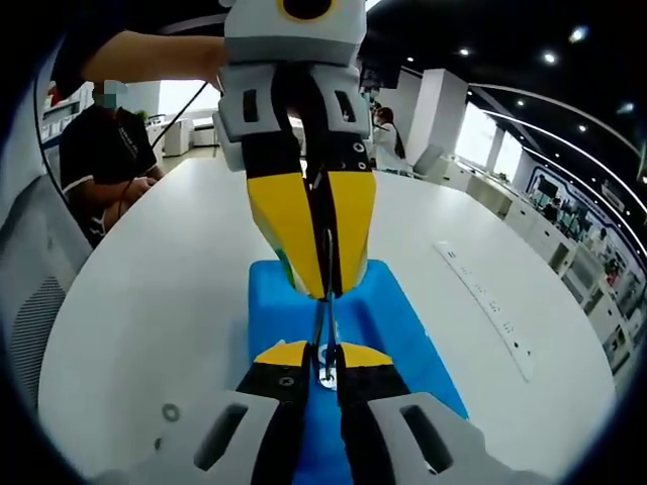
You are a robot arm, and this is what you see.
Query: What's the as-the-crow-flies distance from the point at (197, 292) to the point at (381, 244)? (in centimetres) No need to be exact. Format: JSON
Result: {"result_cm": 26}
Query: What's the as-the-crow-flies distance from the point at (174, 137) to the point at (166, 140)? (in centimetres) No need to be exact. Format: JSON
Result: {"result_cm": 18}
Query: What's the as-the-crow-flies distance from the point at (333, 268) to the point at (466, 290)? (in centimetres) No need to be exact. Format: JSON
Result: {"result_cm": 29}
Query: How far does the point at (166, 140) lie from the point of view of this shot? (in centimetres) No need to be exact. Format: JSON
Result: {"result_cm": 271}
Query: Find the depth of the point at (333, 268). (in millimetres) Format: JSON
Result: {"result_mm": 82}
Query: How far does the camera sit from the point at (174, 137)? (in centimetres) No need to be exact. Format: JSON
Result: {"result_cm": 275}
